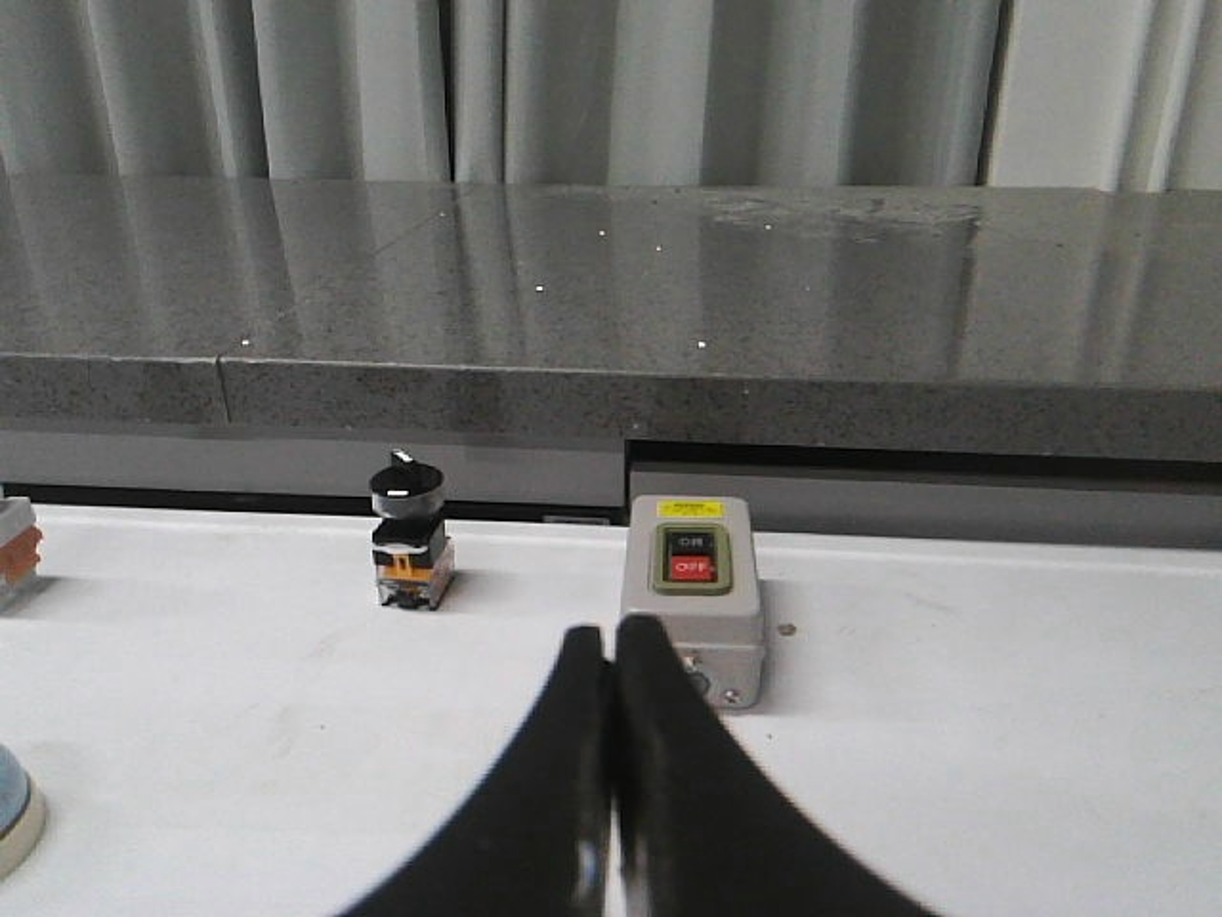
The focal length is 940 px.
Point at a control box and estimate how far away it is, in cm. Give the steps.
Position in the image: (690, 568)
Edges: (621, 601), (758, 601)
Apparent size = 758 - 621 = 137 px
Physical size ≈ 5.5 cm
Distance from the camera = focal length · physical size / apparent size = 940 · 5.5 / 137 = 37.7 cm
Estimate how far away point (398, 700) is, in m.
0.401
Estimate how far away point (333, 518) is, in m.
0.544
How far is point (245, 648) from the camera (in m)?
0.433
